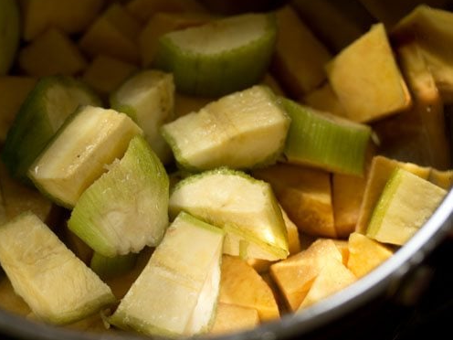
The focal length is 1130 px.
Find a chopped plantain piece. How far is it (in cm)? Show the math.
Pixel: (47, 271)
Edges: (0, 226), (93, 313)
Apparent span = √((93 − 0)² + (313 − 226)²) = 127 px
Real span ≈ 3.7 cm
Distance = focal length × real span ÷ apparent span = 1130 × 3.7 ÷ 127 = 32.9 cm
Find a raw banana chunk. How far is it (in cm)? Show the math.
Pixel: (230, 132)
Edges: (171, 146), (289, 118)
Apparent span = √((289 − 171)² + (146 − 118)²) = 121 px
Real span ≈ 3.8 cm
Distance = focal length × real span ÷ apparent span = 1130 × 3.8 ÷ 121 = 35.5 cm
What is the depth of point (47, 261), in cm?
32.7
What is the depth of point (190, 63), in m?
0.38
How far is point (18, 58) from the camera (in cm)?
40.7
